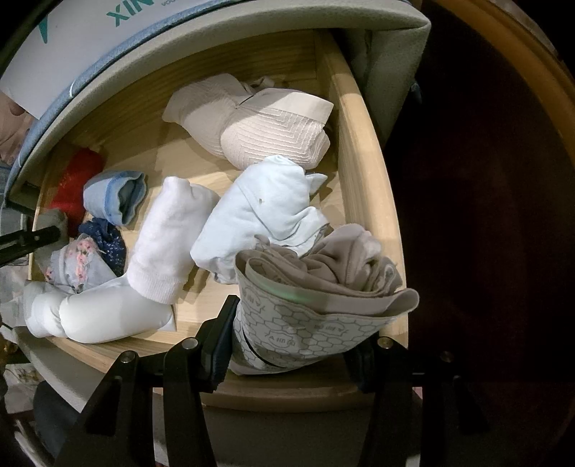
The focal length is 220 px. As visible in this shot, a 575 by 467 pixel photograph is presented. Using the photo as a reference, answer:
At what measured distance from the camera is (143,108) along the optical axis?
200 mm

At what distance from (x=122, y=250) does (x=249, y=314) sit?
0.198 metres

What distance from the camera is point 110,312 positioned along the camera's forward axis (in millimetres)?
131

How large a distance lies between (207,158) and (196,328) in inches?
6.23

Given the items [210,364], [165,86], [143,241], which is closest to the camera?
[210,364]

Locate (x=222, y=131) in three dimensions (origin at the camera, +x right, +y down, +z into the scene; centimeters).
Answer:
(-4.5, -7.8, 13.7)

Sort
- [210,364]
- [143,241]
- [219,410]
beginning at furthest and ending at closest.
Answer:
[143,241]
[219,410]
[210,364]

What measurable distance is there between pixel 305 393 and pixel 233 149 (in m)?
0.152

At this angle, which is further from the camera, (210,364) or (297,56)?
(297,56)

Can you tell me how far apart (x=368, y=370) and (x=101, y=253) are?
0.789ft

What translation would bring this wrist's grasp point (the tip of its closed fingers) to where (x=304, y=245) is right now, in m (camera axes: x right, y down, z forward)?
(0.010, -0.035, 0.010)

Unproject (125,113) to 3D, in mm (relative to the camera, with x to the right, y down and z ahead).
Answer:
(-213, -171, 197)

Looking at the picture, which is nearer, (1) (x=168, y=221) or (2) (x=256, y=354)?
(2) (x=256, y=354)

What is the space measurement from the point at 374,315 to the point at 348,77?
0.136 m

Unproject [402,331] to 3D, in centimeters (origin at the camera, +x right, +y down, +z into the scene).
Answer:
(5.3, 4.1, 8.8)

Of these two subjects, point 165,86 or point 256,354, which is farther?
point 165,86

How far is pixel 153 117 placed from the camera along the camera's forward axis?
22.1cm

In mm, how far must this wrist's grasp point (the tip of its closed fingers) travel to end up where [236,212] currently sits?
64

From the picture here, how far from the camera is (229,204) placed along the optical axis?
5.34 inches

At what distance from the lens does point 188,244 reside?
14.5 cm

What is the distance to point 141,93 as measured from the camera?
0.174m

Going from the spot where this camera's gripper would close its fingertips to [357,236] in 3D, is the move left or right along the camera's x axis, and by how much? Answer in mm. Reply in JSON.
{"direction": "right", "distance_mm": 29}

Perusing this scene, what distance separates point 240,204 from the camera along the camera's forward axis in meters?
0.132

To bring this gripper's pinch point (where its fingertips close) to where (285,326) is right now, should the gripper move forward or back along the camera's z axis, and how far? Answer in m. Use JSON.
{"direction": "back", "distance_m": 0.058}

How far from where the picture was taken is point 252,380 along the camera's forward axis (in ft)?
0.347

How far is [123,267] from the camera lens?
19.0 cm

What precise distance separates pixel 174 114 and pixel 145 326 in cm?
18.7
